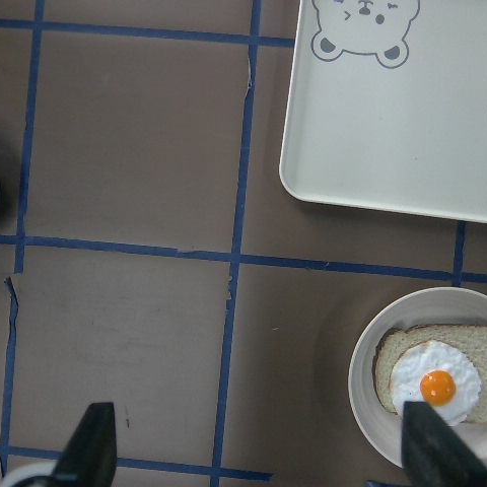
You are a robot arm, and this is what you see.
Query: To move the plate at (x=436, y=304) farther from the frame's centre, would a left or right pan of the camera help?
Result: Left.
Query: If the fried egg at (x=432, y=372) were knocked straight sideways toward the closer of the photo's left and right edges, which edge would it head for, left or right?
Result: Right.
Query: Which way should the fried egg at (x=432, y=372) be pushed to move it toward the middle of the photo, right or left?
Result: Left.
